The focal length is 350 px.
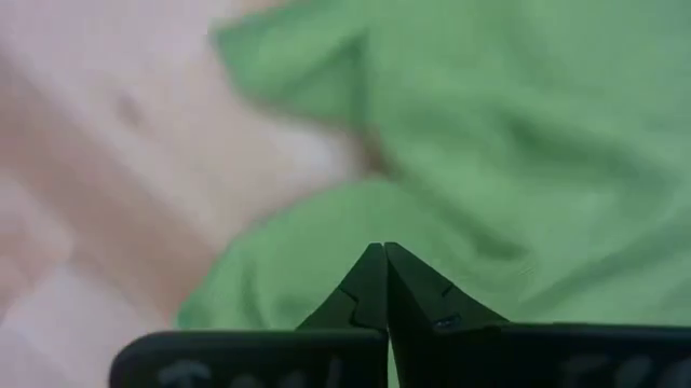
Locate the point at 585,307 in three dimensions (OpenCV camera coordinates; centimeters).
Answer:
(12.6, 5.9, 18.3)

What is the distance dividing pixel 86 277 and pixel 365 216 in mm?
130

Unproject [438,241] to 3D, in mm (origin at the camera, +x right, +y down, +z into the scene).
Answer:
(47, 23, 177)

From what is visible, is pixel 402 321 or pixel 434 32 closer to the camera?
pixel 402 321

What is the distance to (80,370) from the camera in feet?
0.498

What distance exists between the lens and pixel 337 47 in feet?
0.567

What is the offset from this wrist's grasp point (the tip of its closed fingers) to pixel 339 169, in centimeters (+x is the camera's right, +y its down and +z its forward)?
(-1.4, -3.2, 6.4)

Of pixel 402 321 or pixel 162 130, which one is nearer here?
pixel 402 321

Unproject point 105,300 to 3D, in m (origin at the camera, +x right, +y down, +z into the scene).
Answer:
(-0.108, 0.047, 0.155)

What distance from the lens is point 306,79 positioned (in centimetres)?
17.0

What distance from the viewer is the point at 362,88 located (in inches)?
6.78

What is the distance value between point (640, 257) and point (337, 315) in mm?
206

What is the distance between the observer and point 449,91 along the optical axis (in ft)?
0.608

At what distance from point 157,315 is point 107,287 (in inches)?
1.00

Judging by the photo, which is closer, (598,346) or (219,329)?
(598,346)

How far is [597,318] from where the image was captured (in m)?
0.183

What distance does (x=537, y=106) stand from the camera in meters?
0.188

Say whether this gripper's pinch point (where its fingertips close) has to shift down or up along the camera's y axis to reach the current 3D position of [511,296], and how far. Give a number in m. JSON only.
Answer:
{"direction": "down", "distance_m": 0.033}

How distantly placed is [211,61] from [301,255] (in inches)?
4.14

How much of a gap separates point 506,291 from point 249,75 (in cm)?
16.7

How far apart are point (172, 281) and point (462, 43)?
7.51 inches

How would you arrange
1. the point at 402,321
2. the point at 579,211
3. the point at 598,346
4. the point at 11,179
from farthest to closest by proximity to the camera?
the point at 579,211 → the point at 11,179 → the point at 402,321 → the point at 598,346

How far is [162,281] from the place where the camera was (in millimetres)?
159

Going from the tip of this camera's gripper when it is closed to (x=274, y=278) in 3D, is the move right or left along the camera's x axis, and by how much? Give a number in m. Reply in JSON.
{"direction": "left", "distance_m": 0.044}

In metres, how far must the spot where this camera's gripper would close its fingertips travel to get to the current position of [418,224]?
0.072

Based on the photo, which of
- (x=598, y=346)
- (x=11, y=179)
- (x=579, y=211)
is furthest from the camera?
(x=579, y=211)

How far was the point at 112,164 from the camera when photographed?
0.161 m
